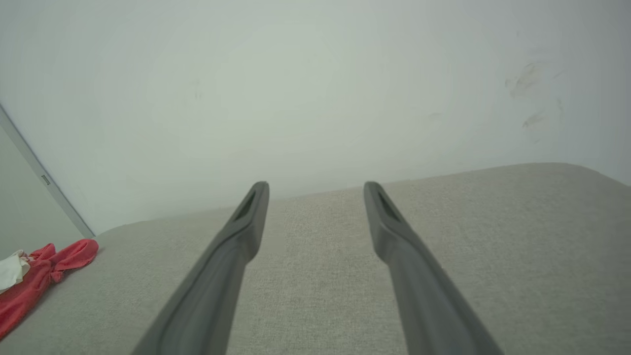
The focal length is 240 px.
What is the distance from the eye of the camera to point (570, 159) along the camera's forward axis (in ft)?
1.760

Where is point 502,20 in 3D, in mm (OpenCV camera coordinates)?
(364, -299, 447)

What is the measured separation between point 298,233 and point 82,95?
75.5 cm

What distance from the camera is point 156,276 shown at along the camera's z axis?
0.359 meters

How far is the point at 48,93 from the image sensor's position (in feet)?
2.169

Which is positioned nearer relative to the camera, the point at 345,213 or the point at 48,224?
the point at 345,213

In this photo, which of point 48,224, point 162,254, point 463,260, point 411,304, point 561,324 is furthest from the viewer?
point 48,224

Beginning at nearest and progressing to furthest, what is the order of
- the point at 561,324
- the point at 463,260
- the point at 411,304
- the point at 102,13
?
1. the point at 411,304
2. the point at 561,324
3. the point at 463,260
4. the point at 102,13

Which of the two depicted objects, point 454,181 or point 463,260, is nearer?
point 463,260

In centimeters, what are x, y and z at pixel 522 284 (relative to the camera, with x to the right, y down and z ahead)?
(19.6, 10.4, 21.9)

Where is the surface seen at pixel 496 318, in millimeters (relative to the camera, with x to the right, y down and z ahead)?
(155, 123, 198)

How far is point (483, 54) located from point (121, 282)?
0.778 metres

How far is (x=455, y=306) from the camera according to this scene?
0.058 meters

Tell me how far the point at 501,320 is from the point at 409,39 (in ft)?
1.623

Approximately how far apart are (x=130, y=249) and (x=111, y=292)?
0.124 metres

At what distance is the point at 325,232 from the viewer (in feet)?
1.164

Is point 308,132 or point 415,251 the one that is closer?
point 415,251

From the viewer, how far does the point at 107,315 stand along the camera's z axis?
31.1 centimetres

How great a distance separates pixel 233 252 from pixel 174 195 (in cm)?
79.6

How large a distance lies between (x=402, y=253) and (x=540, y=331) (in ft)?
0.701

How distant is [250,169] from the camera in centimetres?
66.9

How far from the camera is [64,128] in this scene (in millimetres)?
705

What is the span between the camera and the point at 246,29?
0.520m
